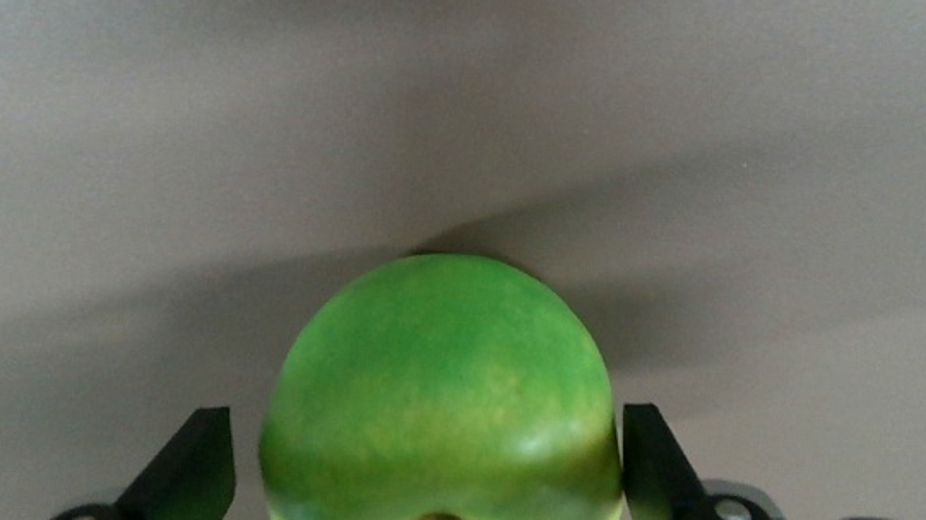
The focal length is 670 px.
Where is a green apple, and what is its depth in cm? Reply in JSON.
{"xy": [439, 449], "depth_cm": 12.3}
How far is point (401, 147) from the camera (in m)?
0.162
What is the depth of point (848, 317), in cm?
17.8
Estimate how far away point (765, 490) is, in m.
0.208
